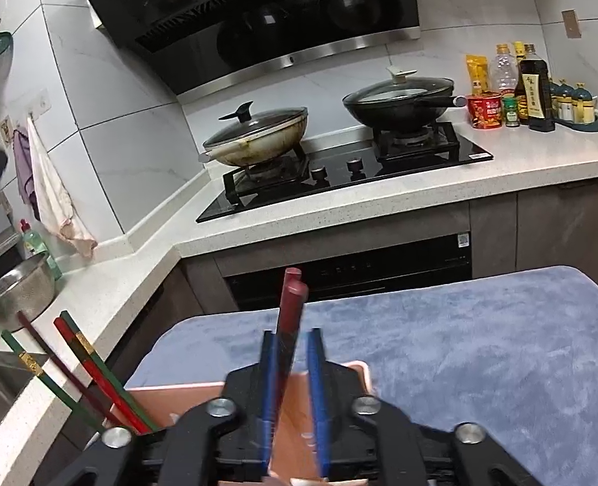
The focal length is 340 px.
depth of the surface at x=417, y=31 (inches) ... 35.6
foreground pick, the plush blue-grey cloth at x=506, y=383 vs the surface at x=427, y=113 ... plush blue-grey cloth at x=506, y=383
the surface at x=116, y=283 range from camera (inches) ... 26.2
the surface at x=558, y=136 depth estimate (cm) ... 71.2
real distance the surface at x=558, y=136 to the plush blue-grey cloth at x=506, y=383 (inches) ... 32.5
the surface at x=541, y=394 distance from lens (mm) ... 232
